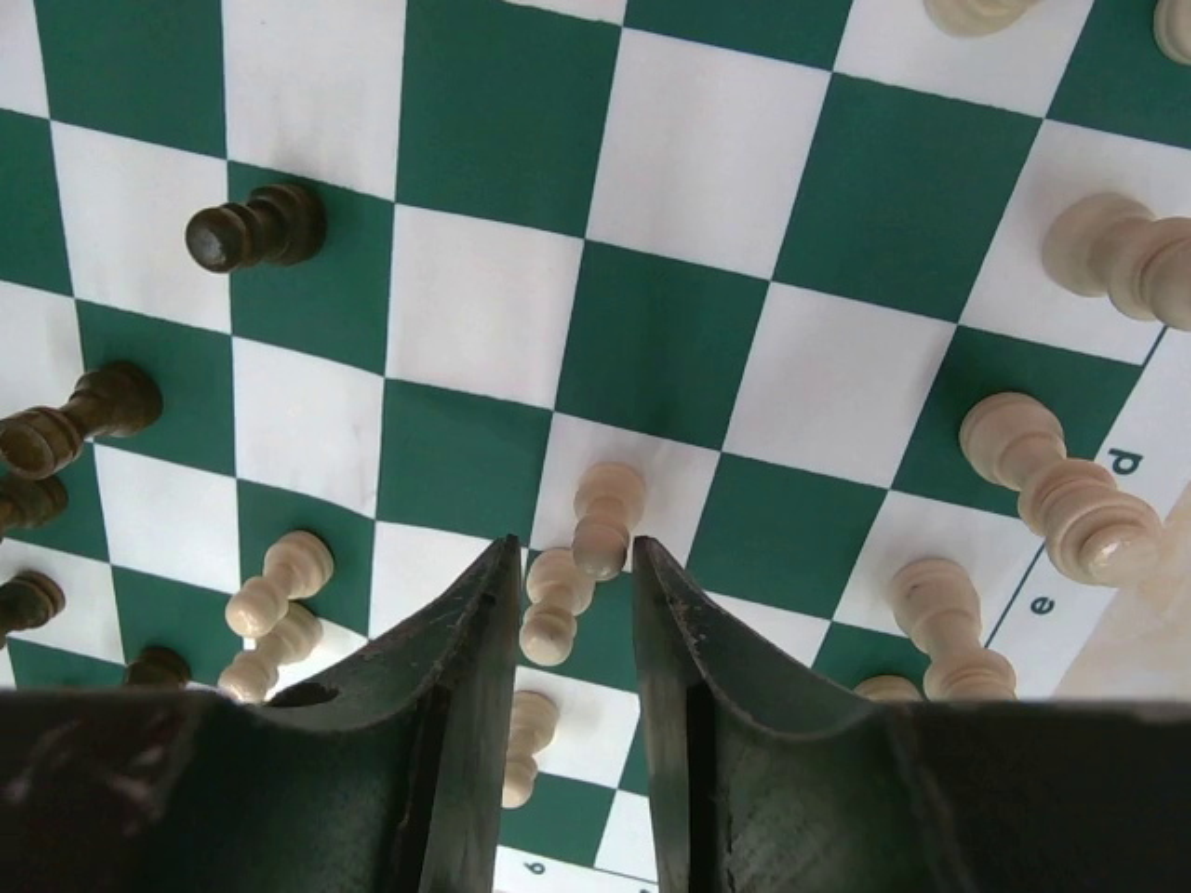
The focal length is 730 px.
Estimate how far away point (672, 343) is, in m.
0.148
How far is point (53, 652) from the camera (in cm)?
21.2
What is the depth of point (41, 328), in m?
0.166
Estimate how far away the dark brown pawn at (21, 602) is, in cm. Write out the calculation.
Actual span: about 1.4 cm
Opposite edges: (9, 581), (35, 626)
Span in the image = sqrt((35 - 9)^2 + (626 - 581)^2) = 52 px
Depth = focal length * actual span / span in the image = 730 * 1.4 / 52 = 19.7 cm
